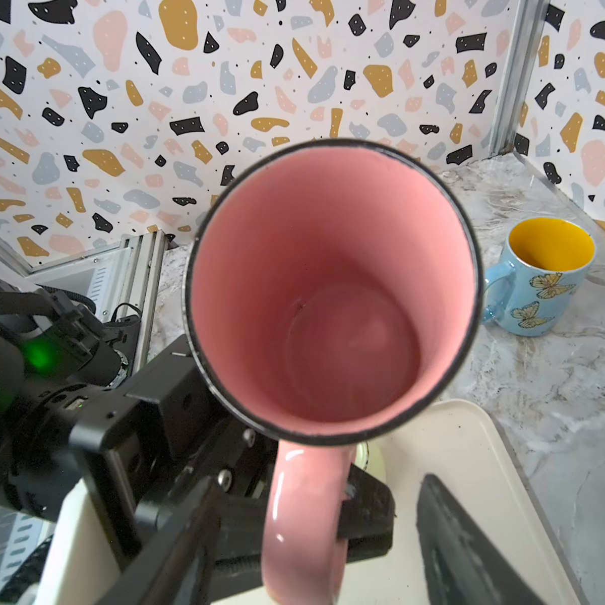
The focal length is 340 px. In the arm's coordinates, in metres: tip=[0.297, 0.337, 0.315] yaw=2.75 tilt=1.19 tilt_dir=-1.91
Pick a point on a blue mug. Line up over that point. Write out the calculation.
Blue mug: at (533, 282)
Spot straight below the gripper: (314, 493)
Error right in the picture ≈ 0.209 m
Error up in the picture ≈ 0.226 m
Picture right, in the arm's axes = (cos(yaw), sin(yaw)) = (cos(2.75), sin(2.75)) = (-0.924, 0.382)
Picture up, in the arm's axes = (-sin(yaw), cos(yaw)) = (-0.382, -0.924)
Move = error right * picture right + error up * picture up = 0.209 * (-0.924, 0.382) + 0.226 * (-0.382, -0.924) = (-0.279, -0.129) m
Target = tip + move = (0.297, 0.337) + (-0.279, -0.129) = (0.018, 0.208) m
Distance to move = sqrt((-0.279)^2 + (-0.129)^2) = 0.307 m
Lined up already (within 0.02 m)? 0.307 >= 0.02, so no
